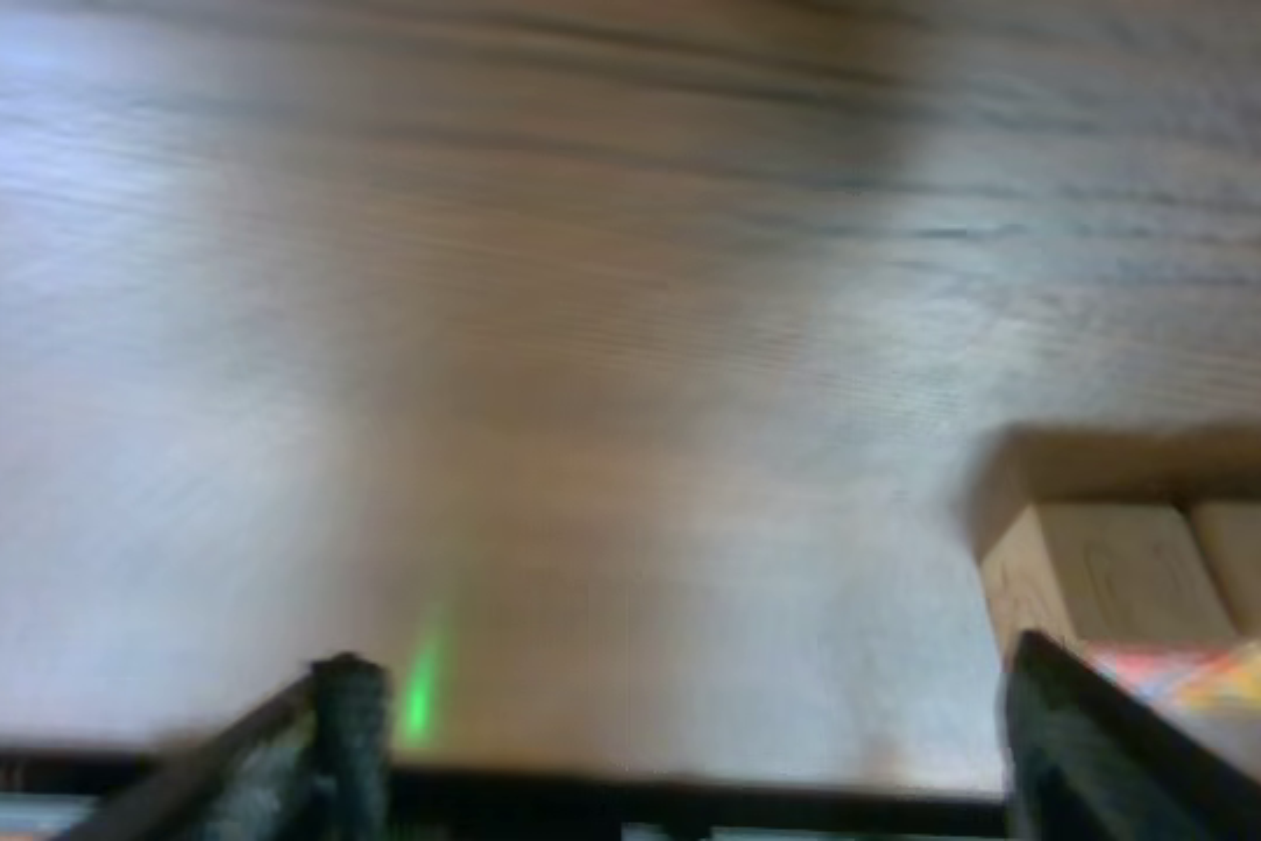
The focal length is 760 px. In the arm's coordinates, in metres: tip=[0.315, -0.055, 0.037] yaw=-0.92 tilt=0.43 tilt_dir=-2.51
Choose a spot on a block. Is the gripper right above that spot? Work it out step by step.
Block: pixel (1091, 571)
Spot straight below the gripper: (666, 397)
Error right in the image ~ 0.081 m
Error up in the image ~ -0.033 m
Image right, in the arm's axes = (cos(yaw), sin(yaw)) = (cos(-0.92), sin(-0.92)) = (0.606, -0.796)
Image up, in the arm's axes = (-sin(yaw), cos(yaw)) = (0.796, 0.606)
Move = error right * image right + error up * image up = 0.081 * (0.606, -0.796) + (-0.033) * (0.796, 0.606) = (0.023, -0.084) m
Goal = tip + move = (0.315, -0.055) + (0.023, -0.084) = (0.338, -0.139) m
Length of the move = sqrt(0.023**2 + (-0.084)**2) = 0.087 m
Lined up (within 0.02 m)? 0.087 >= 0.02, so no
